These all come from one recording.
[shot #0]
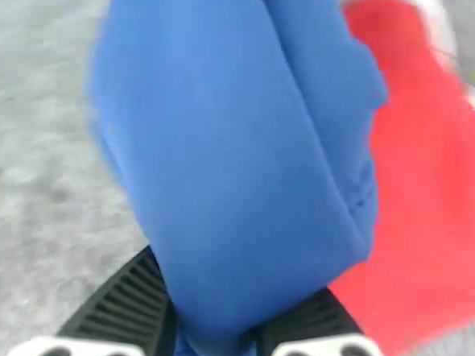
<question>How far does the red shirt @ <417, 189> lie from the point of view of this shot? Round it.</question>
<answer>It's about 9 in away.</answer>
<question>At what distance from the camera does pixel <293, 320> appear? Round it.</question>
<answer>Its depth is about 3 in.</answer>
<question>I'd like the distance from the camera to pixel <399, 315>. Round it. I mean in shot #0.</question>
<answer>That's 9 in.</answer>
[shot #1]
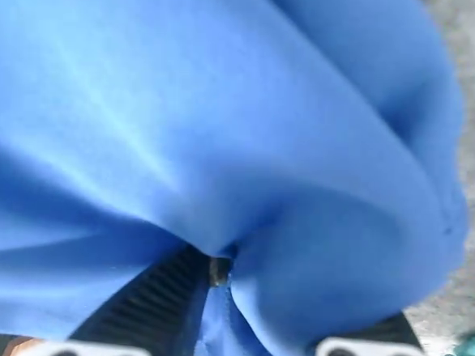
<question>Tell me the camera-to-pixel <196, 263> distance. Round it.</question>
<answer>Looks like 4 in.</answer>
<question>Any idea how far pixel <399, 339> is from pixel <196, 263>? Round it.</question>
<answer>Approximately 2 in.</answer>
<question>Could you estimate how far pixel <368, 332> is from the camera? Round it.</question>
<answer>It's about 3 in away.</answer>
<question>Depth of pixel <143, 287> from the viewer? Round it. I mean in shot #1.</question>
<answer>Maybe 4 in.</answer>
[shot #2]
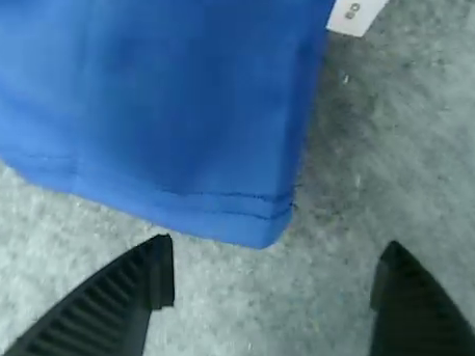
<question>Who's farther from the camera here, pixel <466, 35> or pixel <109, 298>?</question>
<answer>Pixel <466, 35> is deeper.</answer>
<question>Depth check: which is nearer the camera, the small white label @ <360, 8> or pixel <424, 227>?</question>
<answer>Closer: the small white label @ <360, 8></answer>
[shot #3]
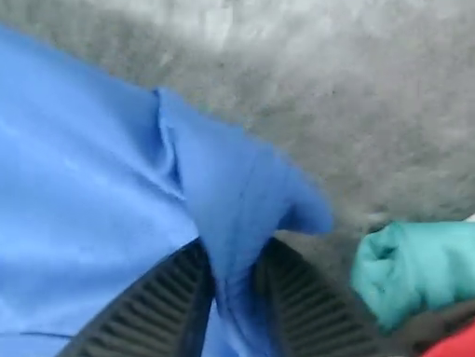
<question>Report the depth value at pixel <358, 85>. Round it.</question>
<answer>Around 5 in.</answer>
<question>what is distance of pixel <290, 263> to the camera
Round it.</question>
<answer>Maybe 5 in.</answer>
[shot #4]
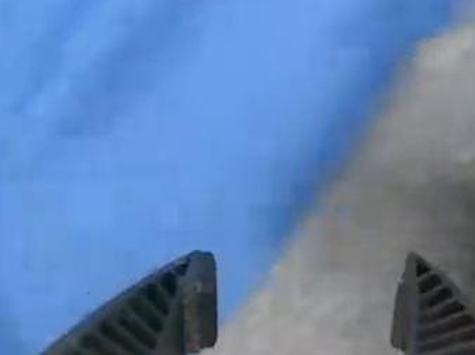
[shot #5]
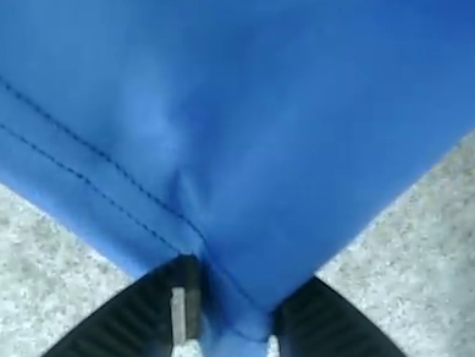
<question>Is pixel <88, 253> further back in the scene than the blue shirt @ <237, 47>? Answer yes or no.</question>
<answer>Yes</answer>
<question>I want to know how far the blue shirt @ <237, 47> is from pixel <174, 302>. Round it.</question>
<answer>That's roughly 2 in.</answer>
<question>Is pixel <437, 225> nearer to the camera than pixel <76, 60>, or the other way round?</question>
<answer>Looks like pixel <76, 60>.</answer>
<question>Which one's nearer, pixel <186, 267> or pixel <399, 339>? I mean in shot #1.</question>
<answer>Going with pixel <399, 339>.</answer>
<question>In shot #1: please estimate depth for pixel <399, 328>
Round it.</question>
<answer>Estimated at 3 in.</answer>
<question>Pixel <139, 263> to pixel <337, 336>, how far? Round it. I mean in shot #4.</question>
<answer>Approximately 3 in.</answer>
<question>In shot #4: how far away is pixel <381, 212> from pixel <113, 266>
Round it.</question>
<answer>It comes to 4 in.</answer>
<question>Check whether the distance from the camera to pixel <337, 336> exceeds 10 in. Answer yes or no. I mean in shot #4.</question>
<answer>No</answer>
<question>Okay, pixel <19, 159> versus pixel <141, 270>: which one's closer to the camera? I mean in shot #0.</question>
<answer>Going with pixel <141, 270>.</answer>
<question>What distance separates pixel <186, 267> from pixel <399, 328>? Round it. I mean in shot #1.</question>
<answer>roughly 2 in</answer>
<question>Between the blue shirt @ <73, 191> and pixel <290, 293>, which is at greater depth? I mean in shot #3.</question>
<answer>The more distant is the blue shirt @ <73, 191>.</answer>
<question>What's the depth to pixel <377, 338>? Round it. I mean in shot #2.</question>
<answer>Roughly 4 in.</answer>
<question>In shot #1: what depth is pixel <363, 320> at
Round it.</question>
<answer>4 in.</answer>
